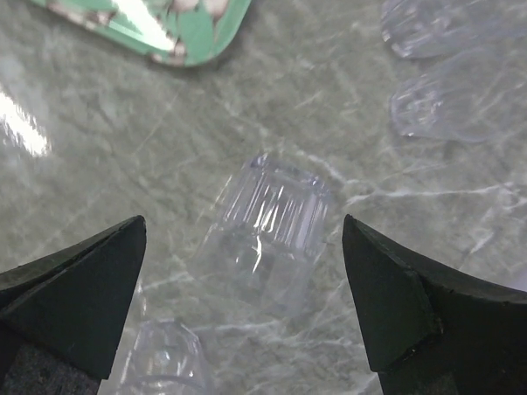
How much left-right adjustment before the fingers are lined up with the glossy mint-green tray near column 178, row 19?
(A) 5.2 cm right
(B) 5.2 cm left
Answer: B
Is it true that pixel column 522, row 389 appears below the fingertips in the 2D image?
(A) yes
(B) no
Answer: A
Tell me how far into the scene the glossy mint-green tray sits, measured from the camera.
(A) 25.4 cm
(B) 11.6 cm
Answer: A
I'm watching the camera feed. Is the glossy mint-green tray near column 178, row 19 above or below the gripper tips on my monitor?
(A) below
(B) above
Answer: B
